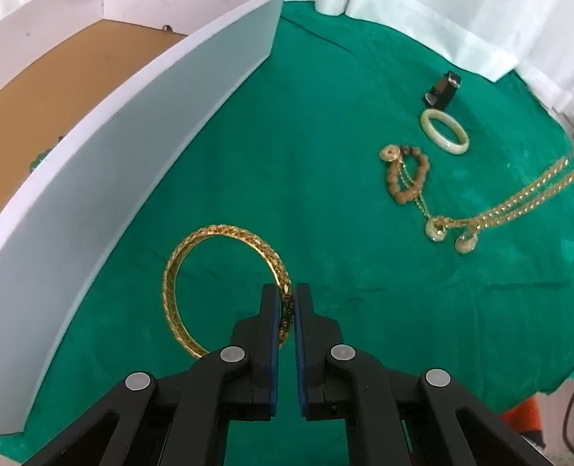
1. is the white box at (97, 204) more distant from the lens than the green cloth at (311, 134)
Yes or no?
no
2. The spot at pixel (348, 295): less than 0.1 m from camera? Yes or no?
no
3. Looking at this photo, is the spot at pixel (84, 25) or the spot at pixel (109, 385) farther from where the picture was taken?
the spot at pixel (84, 25)
